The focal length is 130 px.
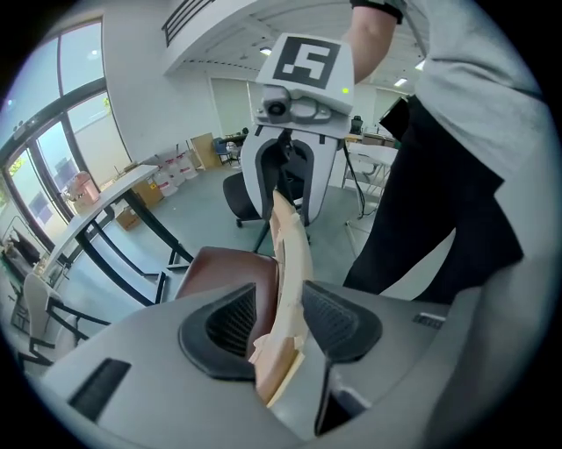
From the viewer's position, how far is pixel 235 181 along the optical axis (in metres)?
0.847

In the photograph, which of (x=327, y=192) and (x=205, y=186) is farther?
(x=205, y=186)

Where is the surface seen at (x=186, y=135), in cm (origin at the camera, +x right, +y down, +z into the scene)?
(-209.0, -195.4, 233.5)

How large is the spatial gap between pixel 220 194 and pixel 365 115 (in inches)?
233.92

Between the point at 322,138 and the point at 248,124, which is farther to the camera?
the point at 248,124

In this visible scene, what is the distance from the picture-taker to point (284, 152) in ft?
0.538

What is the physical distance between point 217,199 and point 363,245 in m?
1.679

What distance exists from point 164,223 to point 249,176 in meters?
1.857

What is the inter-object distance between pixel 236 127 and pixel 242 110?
0.660 meters

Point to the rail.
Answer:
(286, 263)

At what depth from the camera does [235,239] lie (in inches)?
42.90

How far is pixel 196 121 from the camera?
2.397 meters

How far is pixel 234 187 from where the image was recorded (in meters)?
0.830

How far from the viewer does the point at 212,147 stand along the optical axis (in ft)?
9.745

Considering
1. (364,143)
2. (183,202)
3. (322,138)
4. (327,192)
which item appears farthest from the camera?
(364,143)

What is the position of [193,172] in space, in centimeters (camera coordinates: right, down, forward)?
(-176.8, -101.9, 239.2)

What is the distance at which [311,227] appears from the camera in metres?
1.094

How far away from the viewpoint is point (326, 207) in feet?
4.167
